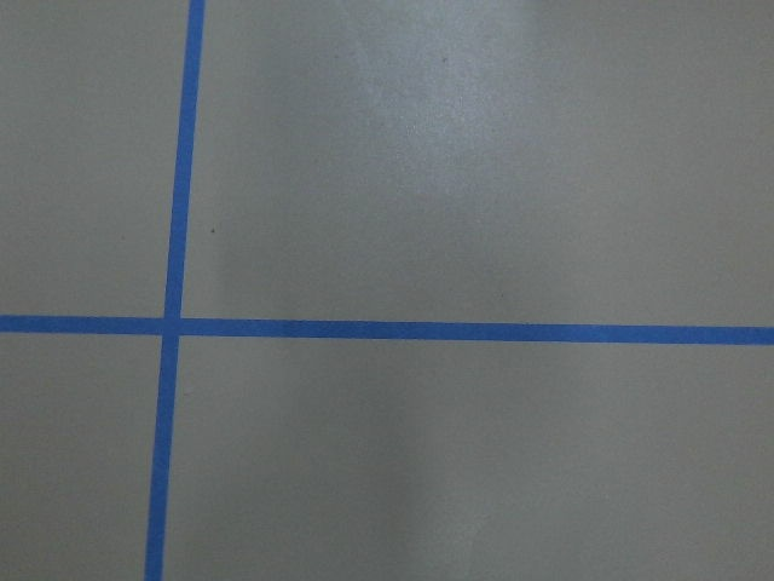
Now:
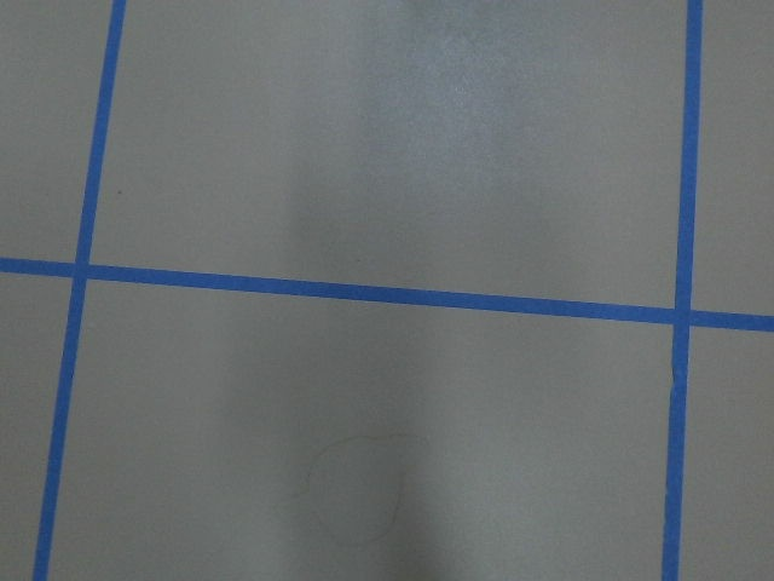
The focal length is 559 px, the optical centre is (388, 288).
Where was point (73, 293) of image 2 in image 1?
[163, 353]
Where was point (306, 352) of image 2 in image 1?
[445, 406]
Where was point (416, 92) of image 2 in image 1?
[544, 106]
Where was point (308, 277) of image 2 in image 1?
[441, 319]
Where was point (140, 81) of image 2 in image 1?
[228, 106]
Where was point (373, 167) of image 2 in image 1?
[503, 191]
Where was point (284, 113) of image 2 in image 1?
[397, 135]
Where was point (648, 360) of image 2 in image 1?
out of view
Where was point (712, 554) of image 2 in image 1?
out of view
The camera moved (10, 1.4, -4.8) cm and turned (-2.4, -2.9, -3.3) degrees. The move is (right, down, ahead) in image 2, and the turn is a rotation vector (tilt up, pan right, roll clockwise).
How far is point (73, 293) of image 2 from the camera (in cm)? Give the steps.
Same point in image 1: (163, 353)
Lens distortion: small
Without the rotation = (163, 353) rotated by (2.4, 2.9, 3.3) degrees = (193, 316)
Disparity in x = 193 - 73 = 120 px
Pixels from centre = 193 - 388 = -195 px
Depth = (focal length * move right - pixels from centre * move ahead) / disparity = (559 * 10 - (-195) * (-4.8)) / 120 = (5590 - 936) / 120 = 4654 / 120 = 38.8 cm
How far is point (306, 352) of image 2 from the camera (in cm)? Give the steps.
Same point in image 1: (445, 406)
Lens distortion: small
Without the rotation = (445, 406) rotated by (2.4, 2.9, 3.3) degrees = (467, 386)
Disparity in x = 467 - 306 = 161 px
Pixels from centre = 467 - 388 = 79 px
Depth = (focal length * move right - pixels from centre * move ahead) / disparity = (559 * 10 - 79 * (-4.8)) / 161 = (5590 - (-379.2)) / 161 = 5969.2 / 161 = 37.1 cm
